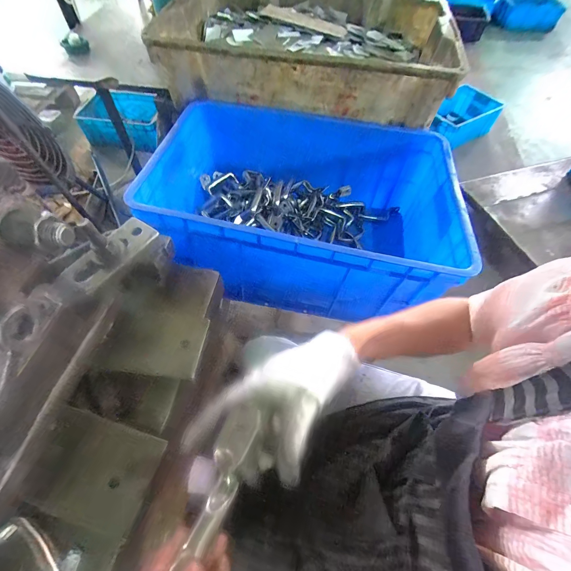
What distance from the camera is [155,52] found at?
0.562m

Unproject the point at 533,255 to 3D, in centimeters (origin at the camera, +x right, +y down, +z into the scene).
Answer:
(103.1, -12.5, 123.4)

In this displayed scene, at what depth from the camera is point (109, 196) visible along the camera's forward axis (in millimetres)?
1234

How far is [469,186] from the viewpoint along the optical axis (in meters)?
1.354

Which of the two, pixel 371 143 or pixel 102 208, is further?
pixel 102 208

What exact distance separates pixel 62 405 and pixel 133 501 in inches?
4.77

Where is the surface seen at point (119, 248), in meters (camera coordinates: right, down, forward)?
(-0.199, -0.044, 0.357)

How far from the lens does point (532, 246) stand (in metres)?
1.254

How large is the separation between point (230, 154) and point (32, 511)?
2.246 feet

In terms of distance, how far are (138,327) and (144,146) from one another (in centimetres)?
171.5

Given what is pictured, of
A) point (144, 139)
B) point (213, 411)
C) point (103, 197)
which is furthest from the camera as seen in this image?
point (144, 139)

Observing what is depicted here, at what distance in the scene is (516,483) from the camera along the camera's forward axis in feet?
0.640

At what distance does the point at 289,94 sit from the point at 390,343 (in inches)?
21.75

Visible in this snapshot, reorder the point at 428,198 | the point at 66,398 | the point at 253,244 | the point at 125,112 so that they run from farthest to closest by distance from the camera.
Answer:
the point at 125,112 > the point at 428,198 > the point at 253,244 > the point at 66,398

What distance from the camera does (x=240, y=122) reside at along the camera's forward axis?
65.8 centimetres

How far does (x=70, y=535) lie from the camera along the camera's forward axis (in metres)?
0.260

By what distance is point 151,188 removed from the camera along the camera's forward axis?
1.576 ft

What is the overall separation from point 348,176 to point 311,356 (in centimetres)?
55.2

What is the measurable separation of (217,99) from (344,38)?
33.8 centimetres

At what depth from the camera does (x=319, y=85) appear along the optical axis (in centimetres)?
56.9

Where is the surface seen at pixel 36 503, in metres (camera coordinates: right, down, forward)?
(-0.227, 0.198, 0.270)

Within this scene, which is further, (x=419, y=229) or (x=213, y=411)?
(x=419, y=229)

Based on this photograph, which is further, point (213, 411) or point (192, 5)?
point (192, 5)
